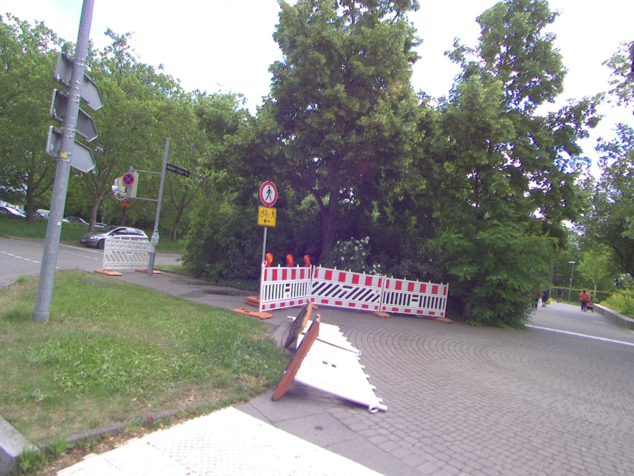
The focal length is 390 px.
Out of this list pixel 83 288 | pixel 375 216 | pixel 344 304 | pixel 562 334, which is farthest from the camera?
pixel 375 216

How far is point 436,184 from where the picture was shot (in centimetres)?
1251

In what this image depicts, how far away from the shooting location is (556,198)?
531 inches

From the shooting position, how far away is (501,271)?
11468 millimetres

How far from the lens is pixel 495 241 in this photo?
10.9m

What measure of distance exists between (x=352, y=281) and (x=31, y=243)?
1932 centimetres

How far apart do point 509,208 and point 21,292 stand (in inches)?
482

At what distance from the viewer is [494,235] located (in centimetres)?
1154

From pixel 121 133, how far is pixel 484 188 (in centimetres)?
2051

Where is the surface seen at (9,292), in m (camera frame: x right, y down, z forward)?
(-5.31, 0.90, 6.67)

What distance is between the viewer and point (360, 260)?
11967 millimetres

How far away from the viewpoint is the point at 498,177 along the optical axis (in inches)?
467

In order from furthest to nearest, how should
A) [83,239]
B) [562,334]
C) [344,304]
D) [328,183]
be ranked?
[83,239]
[562,334]
[328,183]
[344,304]

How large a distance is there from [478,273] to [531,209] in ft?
8.37

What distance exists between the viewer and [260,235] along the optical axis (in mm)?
14982

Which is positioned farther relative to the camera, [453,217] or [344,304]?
[453,217]

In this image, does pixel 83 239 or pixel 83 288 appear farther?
pixel 83 239

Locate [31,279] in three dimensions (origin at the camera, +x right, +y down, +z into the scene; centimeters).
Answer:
(-608, 84, 824)

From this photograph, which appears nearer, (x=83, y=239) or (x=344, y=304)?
(x=344, y=304)

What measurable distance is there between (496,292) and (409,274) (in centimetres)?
259

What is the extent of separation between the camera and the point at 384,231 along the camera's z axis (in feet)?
45.8

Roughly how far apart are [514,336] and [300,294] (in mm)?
6073

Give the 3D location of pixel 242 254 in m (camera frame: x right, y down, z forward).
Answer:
(-2.66, 0.57, 14.00)
